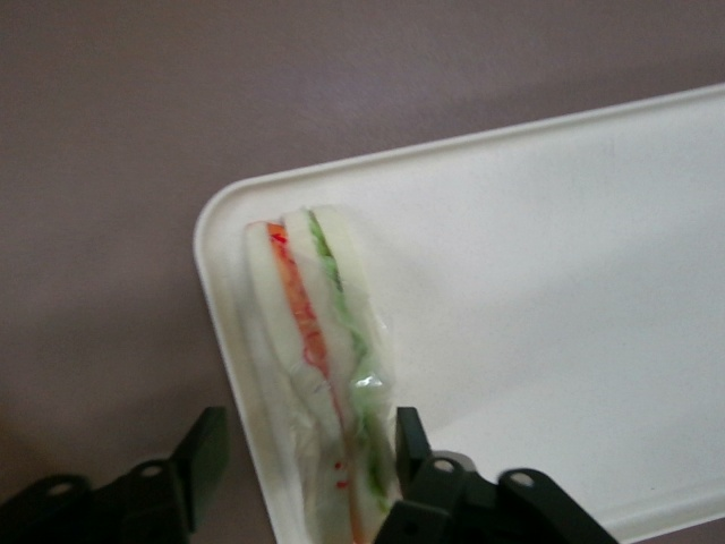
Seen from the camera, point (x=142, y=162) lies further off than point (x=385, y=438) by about 1.4in.
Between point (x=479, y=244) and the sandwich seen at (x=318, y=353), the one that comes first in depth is the sandwich seen at (x=318, y=353).
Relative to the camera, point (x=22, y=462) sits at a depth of 9.3in.
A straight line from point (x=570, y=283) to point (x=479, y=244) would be 2.4in long.
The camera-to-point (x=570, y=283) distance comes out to 10.1in.
